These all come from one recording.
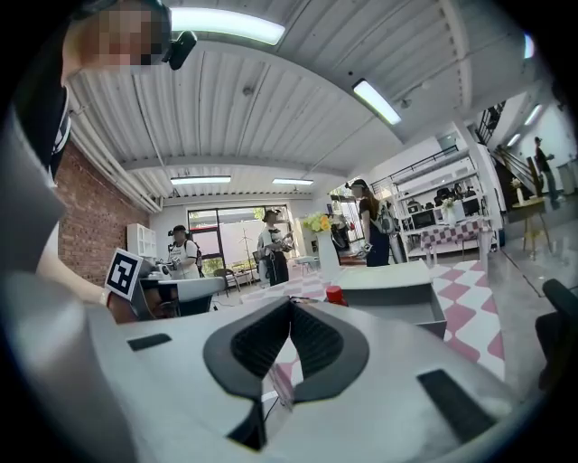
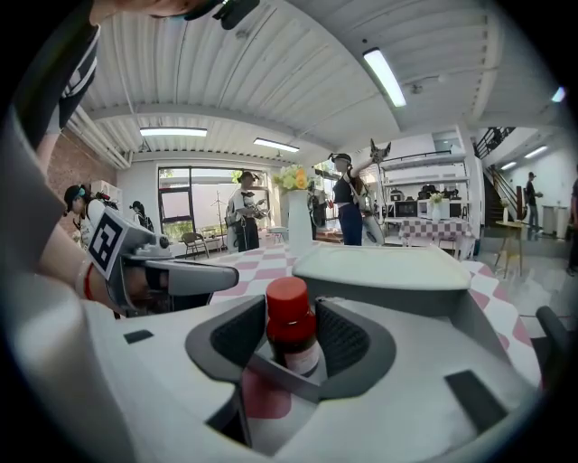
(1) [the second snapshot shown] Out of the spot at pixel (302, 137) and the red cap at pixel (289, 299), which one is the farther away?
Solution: the spot at pixel (302, 137)
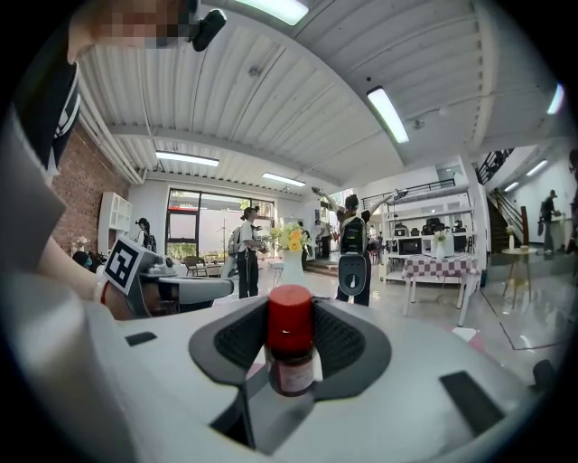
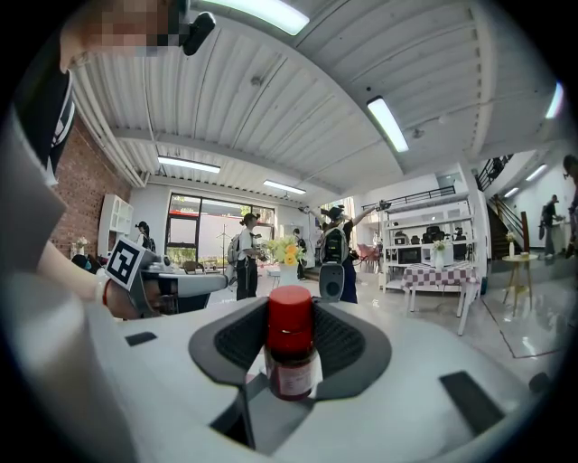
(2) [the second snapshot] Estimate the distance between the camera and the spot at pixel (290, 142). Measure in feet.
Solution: 10.8 ft
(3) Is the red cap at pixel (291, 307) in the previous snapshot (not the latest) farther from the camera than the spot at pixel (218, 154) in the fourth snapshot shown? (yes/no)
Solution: no
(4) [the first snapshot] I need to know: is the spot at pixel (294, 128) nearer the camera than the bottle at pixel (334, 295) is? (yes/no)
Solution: no
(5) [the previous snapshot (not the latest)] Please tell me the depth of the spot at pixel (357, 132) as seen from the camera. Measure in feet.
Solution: 6.6 ft
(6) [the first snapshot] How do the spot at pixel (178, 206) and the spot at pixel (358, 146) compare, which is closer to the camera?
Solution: the spot at pixel (358, 146)
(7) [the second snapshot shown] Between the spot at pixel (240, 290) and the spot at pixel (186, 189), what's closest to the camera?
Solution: the spot at pixel (240, 290)
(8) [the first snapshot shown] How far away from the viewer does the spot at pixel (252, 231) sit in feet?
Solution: 14.7 ft
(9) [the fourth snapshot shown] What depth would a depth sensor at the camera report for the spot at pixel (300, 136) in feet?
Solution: 6.8 ft
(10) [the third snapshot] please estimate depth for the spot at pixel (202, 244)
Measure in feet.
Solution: 12.0 ft
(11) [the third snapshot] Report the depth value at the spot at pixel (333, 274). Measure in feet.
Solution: 12.3 ft
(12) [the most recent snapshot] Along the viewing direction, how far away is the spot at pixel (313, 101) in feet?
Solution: 4.6 ft
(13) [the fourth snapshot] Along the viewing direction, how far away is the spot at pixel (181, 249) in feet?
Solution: 11.2 ft
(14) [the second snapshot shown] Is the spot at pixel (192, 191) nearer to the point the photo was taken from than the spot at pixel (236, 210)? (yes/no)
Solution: no
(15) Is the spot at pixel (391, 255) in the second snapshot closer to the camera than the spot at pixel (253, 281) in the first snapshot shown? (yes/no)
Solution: yes
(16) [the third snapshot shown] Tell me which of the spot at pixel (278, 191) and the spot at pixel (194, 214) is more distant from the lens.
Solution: the spot at pixel (278, 191)
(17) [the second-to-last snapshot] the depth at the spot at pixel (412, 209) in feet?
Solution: 17.4 ft
